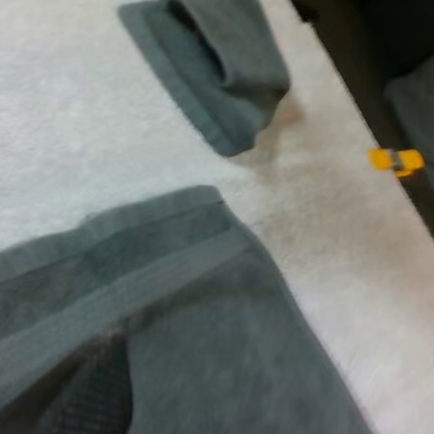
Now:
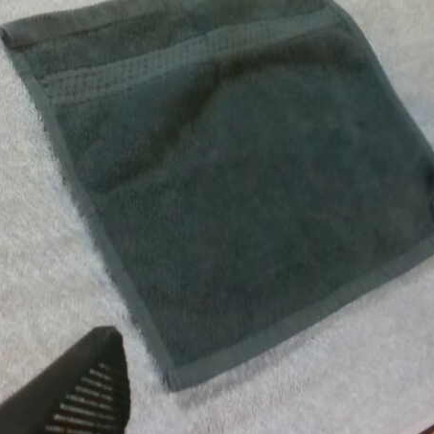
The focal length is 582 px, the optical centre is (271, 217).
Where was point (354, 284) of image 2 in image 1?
out of view
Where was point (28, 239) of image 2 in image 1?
out of view
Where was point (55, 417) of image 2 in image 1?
on the gripper
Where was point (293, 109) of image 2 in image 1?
[211, 359]
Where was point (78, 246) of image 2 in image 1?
out of view
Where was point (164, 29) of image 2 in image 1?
[58, 282]
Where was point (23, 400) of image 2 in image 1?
on the gripper
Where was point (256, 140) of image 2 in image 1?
[177, 412]
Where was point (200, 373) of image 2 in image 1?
out of view
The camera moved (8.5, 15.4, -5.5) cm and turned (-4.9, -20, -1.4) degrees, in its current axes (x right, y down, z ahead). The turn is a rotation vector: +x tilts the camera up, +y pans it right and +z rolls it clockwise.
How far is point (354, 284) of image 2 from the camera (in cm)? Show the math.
Same point in image 1: out of view, so can't triangulate
Estimated depth ≈ 43.1 cm
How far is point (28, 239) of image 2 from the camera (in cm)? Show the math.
Same point in image 1: out of view, so can't triangulate
Estimated depth ≈ 36.2 cm
